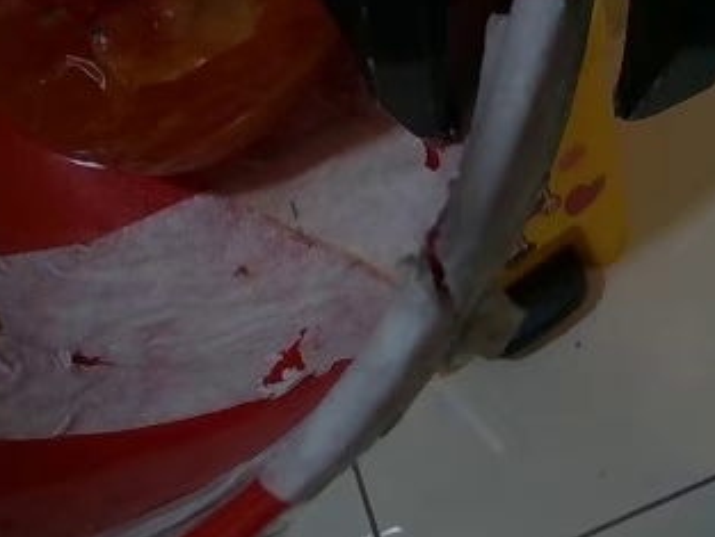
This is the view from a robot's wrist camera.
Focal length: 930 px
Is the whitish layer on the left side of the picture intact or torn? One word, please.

Torn

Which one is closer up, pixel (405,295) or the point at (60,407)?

Pixel (405,295).

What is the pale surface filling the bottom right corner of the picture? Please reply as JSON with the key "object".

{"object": "tiled floor"}

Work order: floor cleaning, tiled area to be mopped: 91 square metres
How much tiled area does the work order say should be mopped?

91 square metres

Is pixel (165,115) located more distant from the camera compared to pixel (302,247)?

No.

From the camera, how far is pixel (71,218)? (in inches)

6.6 in.

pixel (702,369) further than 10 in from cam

Yes.

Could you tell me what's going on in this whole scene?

This is a dim close-up of a worn red and white object, with a whitish strip running along its edge and a shiny, translucent orange shape at the upper left. Dark gripper fingers reach in from the top, and a yellow item with a black part sits at the right. Pale floor tiles fill the lower right.

